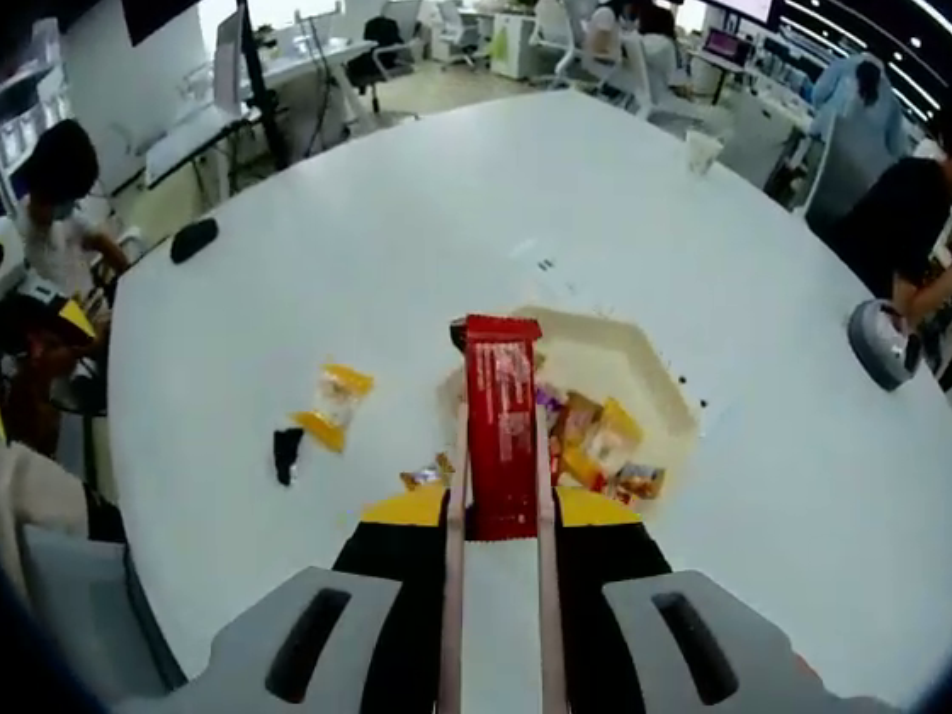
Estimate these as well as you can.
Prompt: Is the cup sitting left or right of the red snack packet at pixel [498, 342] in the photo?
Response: right

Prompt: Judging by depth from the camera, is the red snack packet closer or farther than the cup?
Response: closer

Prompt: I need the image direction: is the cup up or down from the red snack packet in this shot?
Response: up

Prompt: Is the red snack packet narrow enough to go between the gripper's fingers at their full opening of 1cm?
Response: no

